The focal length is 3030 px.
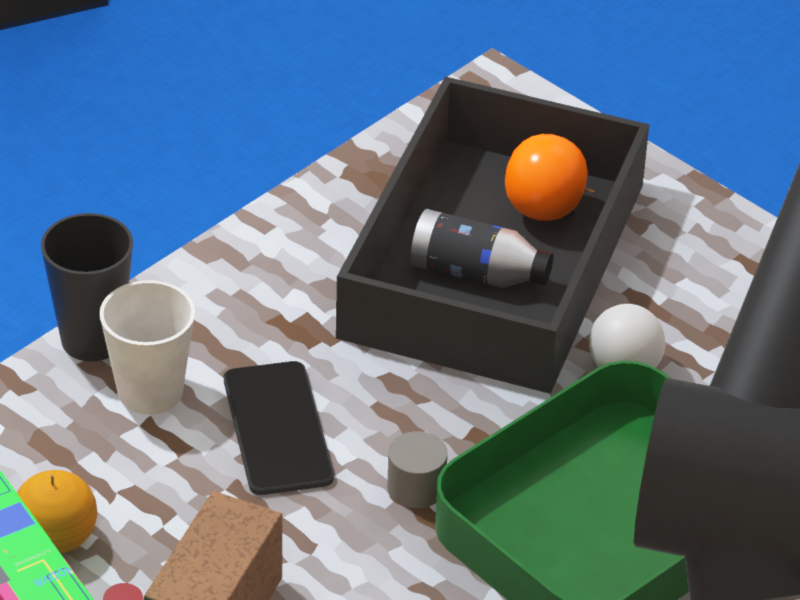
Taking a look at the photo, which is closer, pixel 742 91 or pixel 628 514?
pixel 628 514

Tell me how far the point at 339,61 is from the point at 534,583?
216.1 cm

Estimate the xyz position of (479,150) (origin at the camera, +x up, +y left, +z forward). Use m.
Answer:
(0.142, -0.076, 2.884)

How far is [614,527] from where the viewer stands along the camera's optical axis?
2.526m

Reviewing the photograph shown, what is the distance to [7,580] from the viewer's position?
2239mm

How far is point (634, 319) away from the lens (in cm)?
262.2

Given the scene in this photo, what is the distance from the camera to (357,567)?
2.490 meters

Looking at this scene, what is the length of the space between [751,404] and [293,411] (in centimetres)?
85.9

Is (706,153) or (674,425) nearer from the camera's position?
(674,425)

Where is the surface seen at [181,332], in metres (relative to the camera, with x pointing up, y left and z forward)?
(-0.027, 0.184, 2.553)

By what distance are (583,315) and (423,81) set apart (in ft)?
5.874

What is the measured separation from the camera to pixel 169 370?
2576mm

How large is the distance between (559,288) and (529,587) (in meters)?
0.396

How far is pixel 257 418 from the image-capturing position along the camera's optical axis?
2602mm

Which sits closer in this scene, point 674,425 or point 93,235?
point 674,425

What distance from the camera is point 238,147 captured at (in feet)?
14.245

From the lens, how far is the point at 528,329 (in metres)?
2.605
